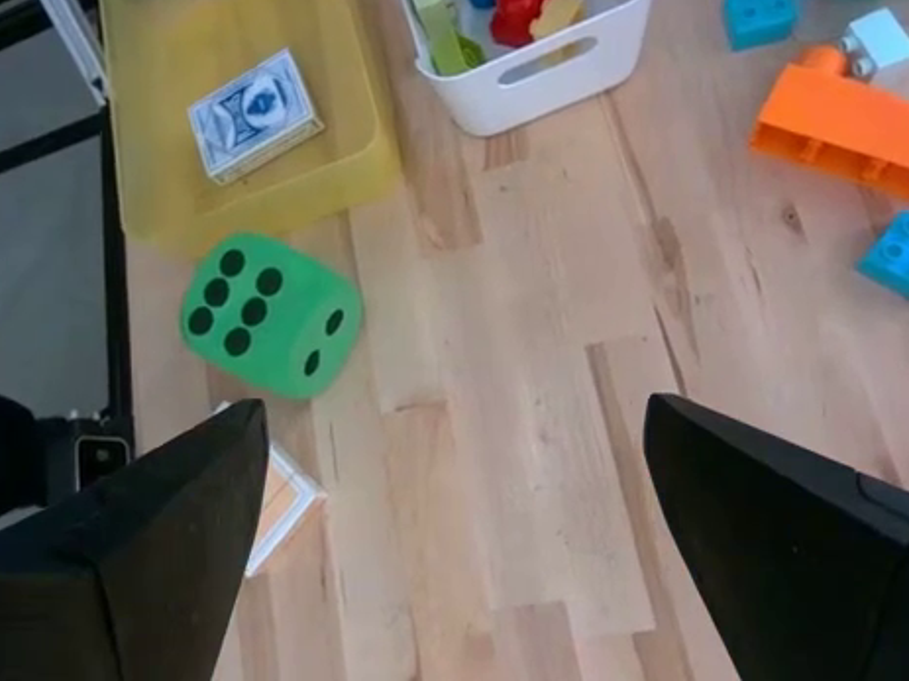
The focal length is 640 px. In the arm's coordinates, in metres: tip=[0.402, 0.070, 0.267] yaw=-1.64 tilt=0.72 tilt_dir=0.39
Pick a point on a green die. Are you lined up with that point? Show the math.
Green die: pixel (271, 307)
Where the gripper would land if lowered straight down: (606, 482)
Error right in the picture ≈ -0.164 m
Error up in the picture ≈ 0.092 m
Picture right, in the arm's axes = (cos(yaw), sin(yaw)) = (cos(-1.64), sin(-1.64)) = (-0.069, -0.998)
Picture up, in the arm's axes = (-sin(yaw), cos(yaw)) = (0.998, -0.069)
Move = error right × picture right + error up × picture up = -0.164 × (-0.069, -0.998) + 0.092 × (0.998, -0.069) = (0.103, 0.157) m
New position = tip + move = (0.402, 0.070) + (0.103, 0.157) = (0.505, 0.227) m
Distance to move = √(0.103² + 0.157²) = 0.188 m
Lined up (within 0.02 m)? 0.188 ≥ 0.02, so no
